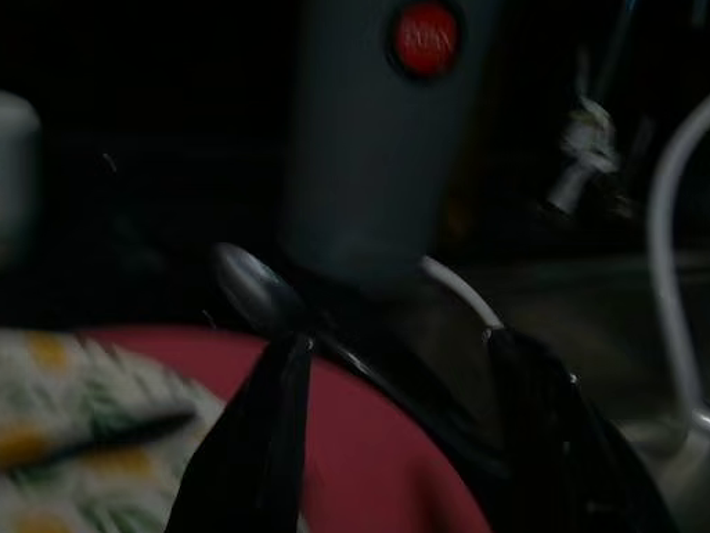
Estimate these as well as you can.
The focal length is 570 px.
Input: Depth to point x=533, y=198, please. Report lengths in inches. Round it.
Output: about 22 in
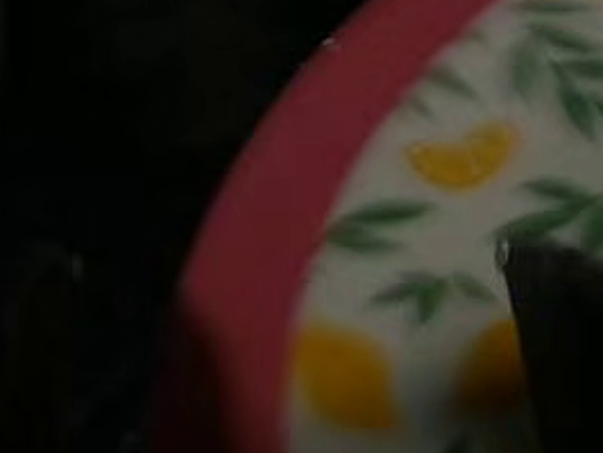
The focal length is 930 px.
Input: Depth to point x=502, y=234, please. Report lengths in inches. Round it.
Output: about 5 in
